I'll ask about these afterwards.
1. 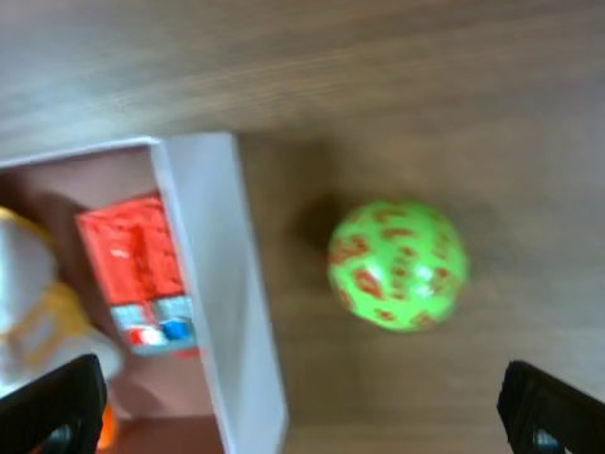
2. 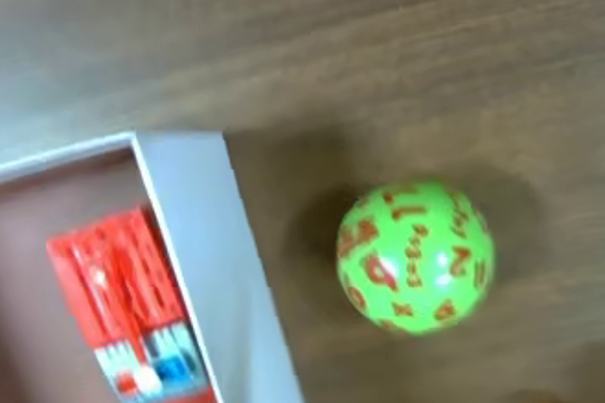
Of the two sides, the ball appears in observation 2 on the right.
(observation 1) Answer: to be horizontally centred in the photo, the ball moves left.
